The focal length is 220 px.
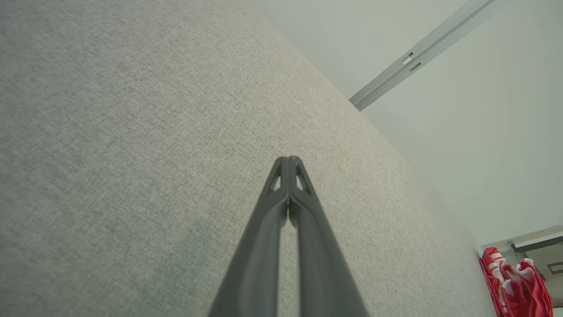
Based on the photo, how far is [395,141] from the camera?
2.723 feet

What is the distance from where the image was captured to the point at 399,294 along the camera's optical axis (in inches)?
8.66

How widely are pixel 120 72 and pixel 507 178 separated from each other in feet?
3.882

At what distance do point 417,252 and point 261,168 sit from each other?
0.248m

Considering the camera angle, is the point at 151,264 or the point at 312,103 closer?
the point at 151,264

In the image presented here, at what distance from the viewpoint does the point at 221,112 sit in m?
0.194

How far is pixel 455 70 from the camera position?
2.082 feet

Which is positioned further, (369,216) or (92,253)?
(369,216)

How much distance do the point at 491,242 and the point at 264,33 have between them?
1363 mm

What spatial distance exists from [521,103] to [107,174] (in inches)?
39.59

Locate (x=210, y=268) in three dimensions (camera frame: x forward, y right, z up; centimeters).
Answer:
(13.4, -4.6, -7.6)

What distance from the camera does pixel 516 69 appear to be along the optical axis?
581mm

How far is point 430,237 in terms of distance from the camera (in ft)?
1.083

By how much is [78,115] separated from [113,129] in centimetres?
2.0

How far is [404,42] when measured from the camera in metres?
0.624

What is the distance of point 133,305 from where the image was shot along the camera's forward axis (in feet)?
0.351

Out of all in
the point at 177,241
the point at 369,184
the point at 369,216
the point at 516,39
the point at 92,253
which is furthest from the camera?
the point at 516,39

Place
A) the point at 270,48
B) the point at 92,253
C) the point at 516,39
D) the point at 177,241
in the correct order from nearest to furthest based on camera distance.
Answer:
the point at 92,253 < the point at 177,241 < the point at 270,48 < the point at 516,39

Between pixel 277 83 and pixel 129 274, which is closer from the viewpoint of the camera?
pixel 129 274

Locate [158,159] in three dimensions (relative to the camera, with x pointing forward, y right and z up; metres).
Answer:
(0.143, -0.084, -0.006)

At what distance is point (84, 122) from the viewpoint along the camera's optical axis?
12.7 cm

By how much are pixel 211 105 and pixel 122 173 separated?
0.295 ft

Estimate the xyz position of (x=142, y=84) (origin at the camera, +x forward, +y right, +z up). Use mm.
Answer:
(161, -107, 51)
